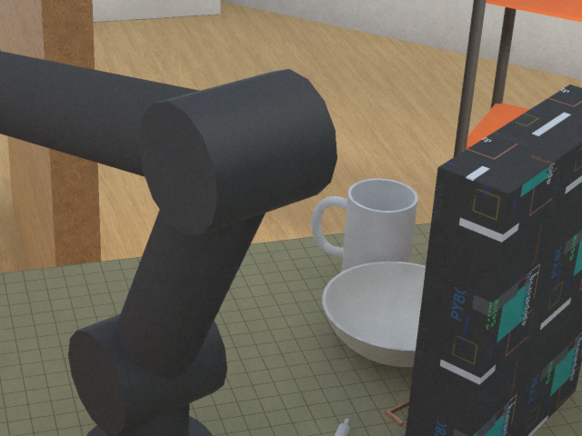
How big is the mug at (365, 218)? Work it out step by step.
Actual span ≈ 8.5 cm
Edges: (360, 181), (371, 262)
Span in pixels = √((371 − 360)² + (262 − 181)²) = 82 px
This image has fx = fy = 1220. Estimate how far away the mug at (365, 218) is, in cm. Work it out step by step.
Distance = focal length × actual span / span in pixels = 1220 × 8.5 / 82 = 126.5 cm
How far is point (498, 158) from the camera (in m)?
0.882
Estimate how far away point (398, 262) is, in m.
1.214
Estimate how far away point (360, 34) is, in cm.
396.2
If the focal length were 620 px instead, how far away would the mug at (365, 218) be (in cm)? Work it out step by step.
Distance = focal length × actual span / span in pixels = 620 × 8.5 / 82 = 64.3 cm
